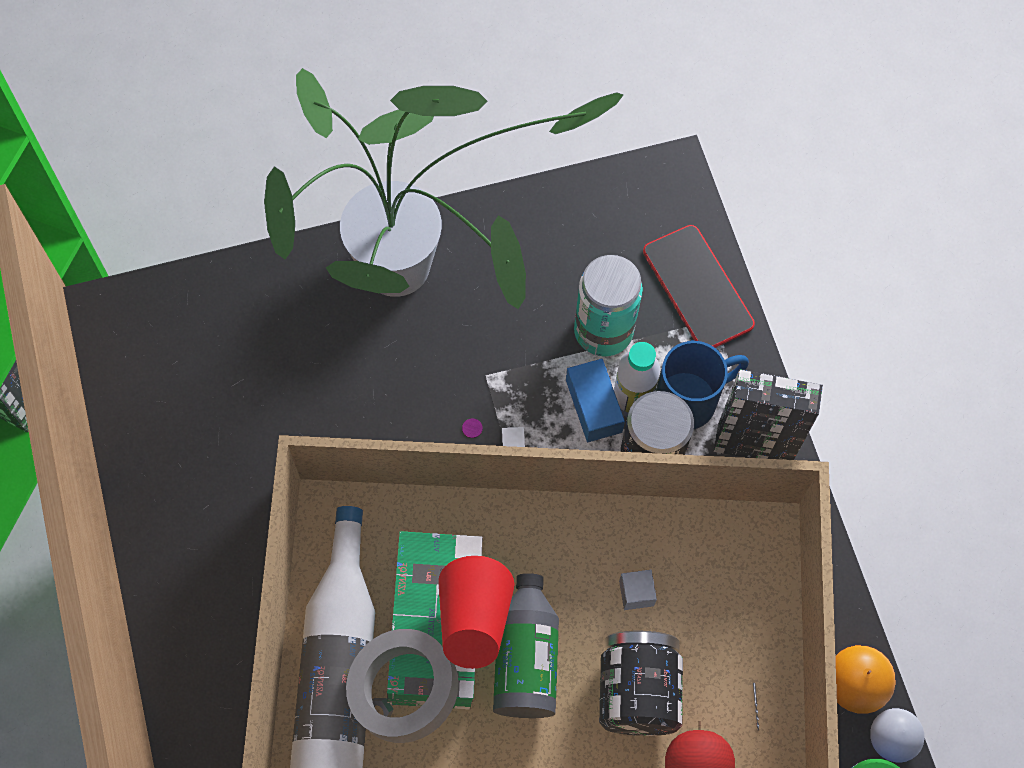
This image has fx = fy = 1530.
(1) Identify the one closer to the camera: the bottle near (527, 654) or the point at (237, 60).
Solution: The bottle near (527, 654)
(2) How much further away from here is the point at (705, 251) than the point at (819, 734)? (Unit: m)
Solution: About 0.29 metres
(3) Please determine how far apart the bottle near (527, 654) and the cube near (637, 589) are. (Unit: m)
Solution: About 0.15 metres
